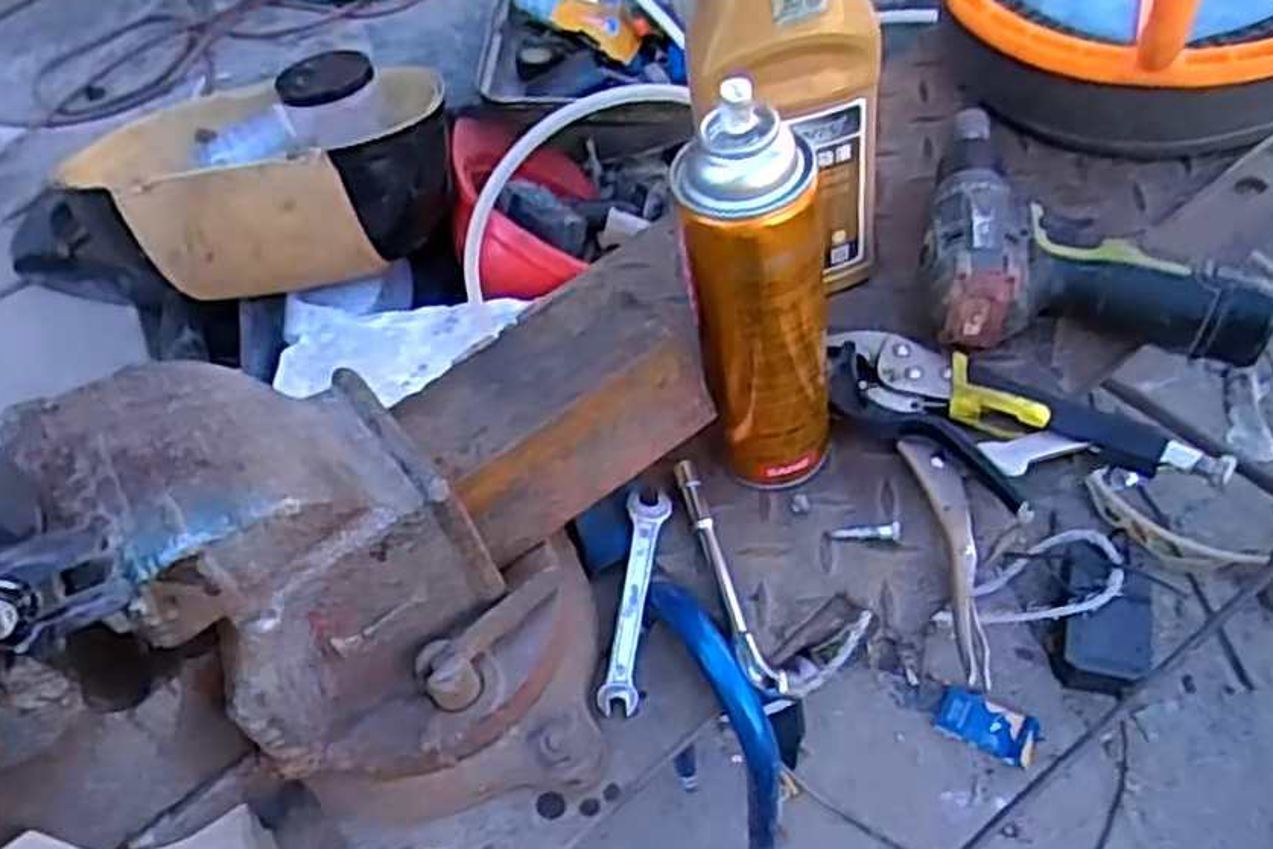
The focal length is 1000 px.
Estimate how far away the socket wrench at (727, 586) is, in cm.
49.7
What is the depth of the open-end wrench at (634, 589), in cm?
48.9
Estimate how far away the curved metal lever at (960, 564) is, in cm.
48.0
